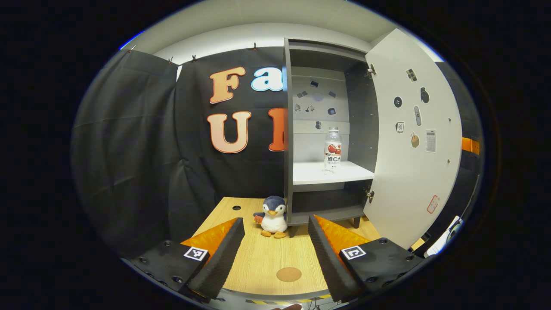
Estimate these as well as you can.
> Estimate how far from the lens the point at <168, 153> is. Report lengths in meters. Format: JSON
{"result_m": 0.771}
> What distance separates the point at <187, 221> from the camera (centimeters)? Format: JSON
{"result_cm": 84.6}
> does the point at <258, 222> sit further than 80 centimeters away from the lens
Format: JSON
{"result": false}
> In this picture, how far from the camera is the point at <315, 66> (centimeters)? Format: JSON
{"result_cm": 61.3}
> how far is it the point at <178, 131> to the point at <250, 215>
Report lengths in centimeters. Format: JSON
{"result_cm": 85.4}
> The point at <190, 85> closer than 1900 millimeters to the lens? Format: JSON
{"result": true}
